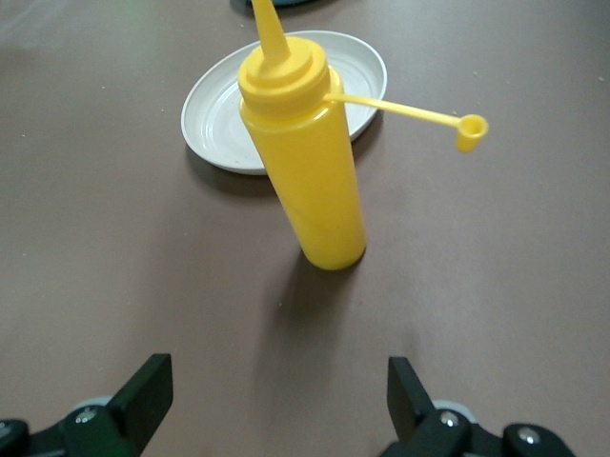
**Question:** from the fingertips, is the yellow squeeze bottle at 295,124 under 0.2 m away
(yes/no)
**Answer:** Yes

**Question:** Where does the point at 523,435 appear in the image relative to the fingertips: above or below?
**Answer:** Below

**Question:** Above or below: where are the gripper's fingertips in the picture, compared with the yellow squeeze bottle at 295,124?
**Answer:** Below

